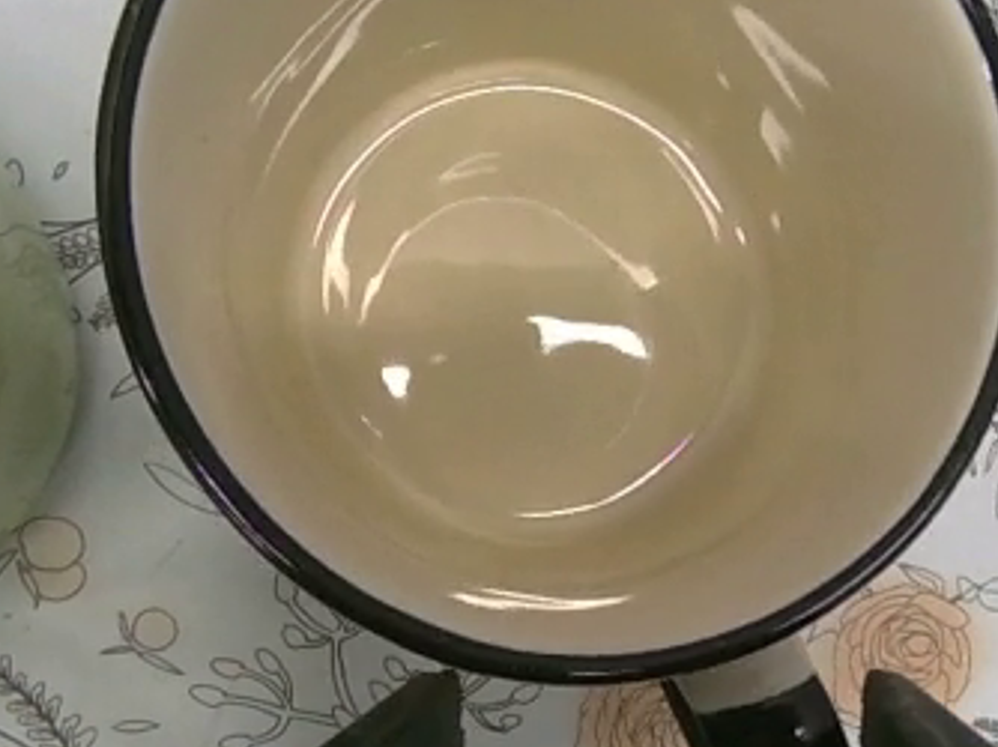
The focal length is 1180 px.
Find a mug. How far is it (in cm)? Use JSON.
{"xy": [566, 162], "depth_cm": 15.2}
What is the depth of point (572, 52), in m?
0.142
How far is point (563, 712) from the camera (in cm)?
20.0
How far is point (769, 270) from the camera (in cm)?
15.0
